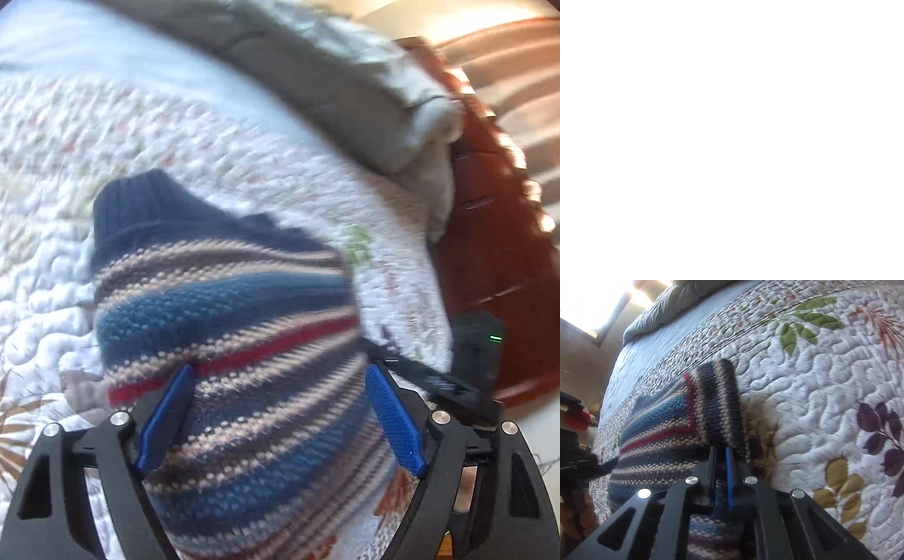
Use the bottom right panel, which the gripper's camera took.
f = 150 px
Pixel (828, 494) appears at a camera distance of 8.8 centimeters.
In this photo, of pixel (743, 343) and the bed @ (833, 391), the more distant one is pixel (743, 343).
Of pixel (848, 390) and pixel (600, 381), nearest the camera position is pixel (848, 390).
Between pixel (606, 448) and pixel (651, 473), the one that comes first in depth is pixel (651, 473).
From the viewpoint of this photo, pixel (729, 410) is 11.5 centimeters away.
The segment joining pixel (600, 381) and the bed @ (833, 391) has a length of 288.3 centimeters.
